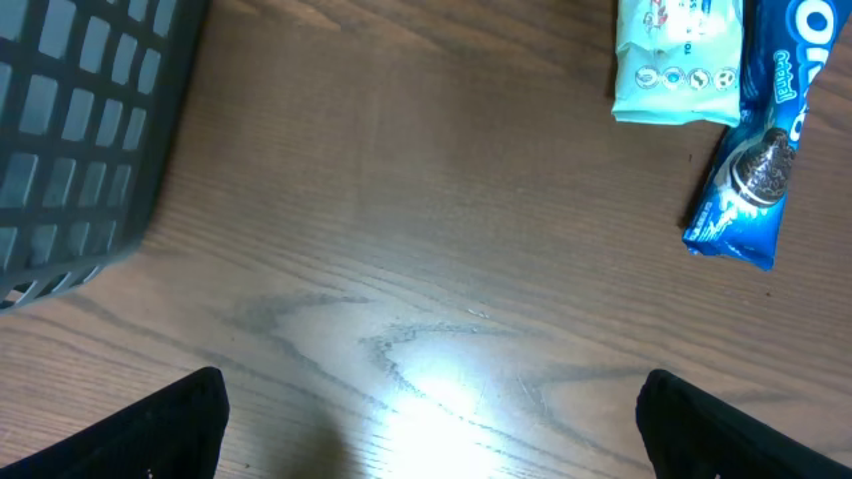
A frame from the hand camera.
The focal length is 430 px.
Input: For the packet seen at column 679, row 51, what's the left/right correction for the gripper? Use cm. Reply in plain English.
Output: The off-center distance of the packet seen at column 679, row 51 from the gripper centerline is 15.2 centimeters right.
Input: Tell me the horizontal and vertical moves to align the end effector with the blue Oreo pack. Use cm. Reply in plain English.
Output: Lining the jaws up with the blue Oreo pack requires a translation of 20.9 centimeters right and 7.3 centimeters up.
Input: How far does the TCP still need to travel forward to reach the level of the blue Oreo pack? Use cm. Reply in plain English.
Output: Measured along the approach axis, the fingertips are short of the blue Oreo pack by 20.2 centimeters.
Input: would 50 centimeters of forward travel leave the gripper short of the packet seen at column 679, row 51
(yes/no)
Output: No
